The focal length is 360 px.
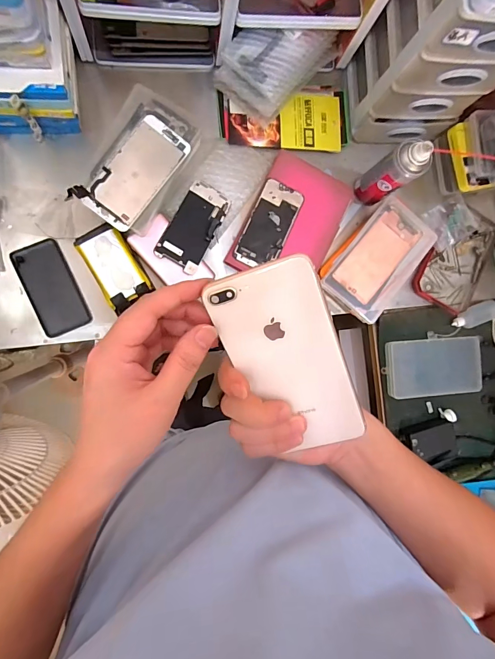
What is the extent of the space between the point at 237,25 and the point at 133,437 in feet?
1.817

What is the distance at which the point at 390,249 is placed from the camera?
584 millimetres

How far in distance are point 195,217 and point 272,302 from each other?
0.347 m

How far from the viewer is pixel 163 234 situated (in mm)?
519

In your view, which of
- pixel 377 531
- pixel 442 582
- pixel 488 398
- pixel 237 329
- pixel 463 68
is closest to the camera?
pixel 237 329

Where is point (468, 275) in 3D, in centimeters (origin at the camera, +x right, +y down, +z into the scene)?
(38.8, -9.5, 64.4)

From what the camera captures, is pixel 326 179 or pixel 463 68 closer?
pixel 463 68

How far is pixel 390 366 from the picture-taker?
0.638 metres

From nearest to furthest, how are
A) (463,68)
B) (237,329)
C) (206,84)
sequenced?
(237,329)
(463,68)
(206,84)

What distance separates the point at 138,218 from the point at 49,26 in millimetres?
239

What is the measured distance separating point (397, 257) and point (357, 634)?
50.3cm

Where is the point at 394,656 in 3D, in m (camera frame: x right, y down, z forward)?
(0.083, 0.185, 0.213)

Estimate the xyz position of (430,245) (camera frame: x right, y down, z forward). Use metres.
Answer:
(0.299, -0.138, 0.594)

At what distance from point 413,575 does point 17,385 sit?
647mm

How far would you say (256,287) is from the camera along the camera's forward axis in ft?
0.773

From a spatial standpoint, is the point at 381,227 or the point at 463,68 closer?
the point at 463,68

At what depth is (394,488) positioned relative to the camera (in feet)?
1.042

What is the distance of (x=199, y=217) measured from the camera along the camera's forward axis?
1.771ft

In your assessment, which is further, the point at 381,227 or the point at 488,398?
the point at 488,398

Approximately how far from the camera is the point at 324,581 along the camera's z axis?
0.244 meters

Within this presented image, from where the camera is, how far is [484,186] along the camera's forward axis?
1.855 feet

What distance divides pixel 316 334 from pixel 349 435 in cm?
9.3

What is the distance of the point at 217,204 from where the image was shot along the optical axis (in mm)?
556
